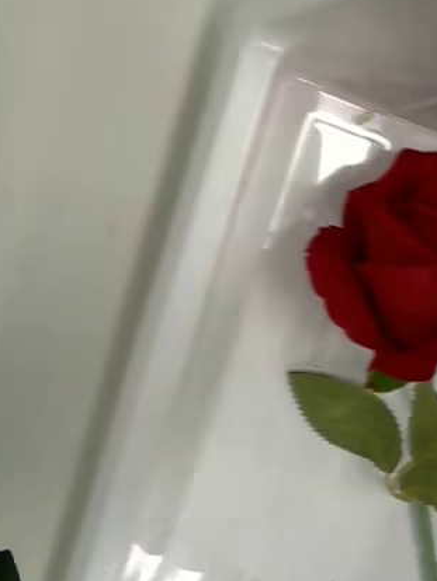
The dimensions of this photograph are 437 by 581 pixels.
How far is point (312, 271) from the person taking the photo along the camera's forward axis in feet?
0.610

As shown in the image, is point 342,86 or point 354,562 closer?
point 342,86

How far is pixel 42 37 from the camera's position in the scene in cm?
19.6

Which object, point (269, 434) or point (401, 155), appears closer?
point (401, 155)

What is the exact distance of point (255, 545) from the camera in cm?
25.1

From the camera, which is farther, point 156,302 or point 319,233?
point 156,302

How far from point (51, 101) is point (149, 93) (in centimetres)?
3.5

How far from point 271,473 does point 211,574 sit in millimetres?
57

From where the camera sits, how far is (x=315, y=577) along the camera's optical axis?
258 mm

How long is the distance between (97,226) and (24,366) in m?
0.064

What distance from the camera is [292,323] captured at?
8.96 inches

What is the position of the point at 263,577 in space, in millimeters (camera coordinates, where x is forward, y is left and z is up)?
(255, -21, -135)

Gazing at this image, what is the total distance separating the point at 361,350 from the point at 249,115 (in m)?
0.105

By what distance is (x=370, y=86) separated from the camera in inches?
7.73

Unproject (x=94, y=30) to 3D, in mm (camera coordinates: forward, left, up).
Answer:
(197, 43, 92)

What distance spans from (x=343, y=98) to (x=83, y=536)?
0.216 metres

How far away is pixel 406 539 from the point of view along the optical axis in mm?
258

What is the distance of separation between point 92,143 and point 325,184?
9.0 centimetres

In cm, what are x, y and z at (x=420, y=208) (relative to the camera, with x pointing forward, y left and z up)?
(17.3, -6.5, 2.6)

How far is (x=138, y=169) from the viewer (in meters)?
0.211

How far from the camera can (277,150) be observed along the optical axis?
0.697 ft
